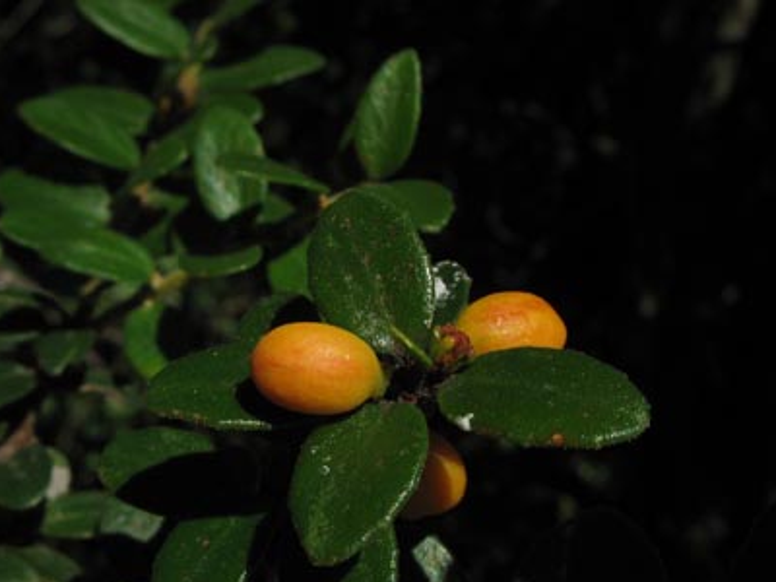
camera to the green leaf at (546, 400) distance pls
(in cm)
14.7 cm.
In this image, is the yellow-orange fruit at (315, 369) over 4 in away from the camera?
Yep.
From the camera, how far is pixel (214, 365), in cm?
16.0 cm.
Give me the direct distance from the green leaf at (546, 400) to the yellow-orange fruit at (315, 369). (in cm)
2.2 cm.
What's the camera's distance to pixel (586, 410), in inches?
5.8 in.
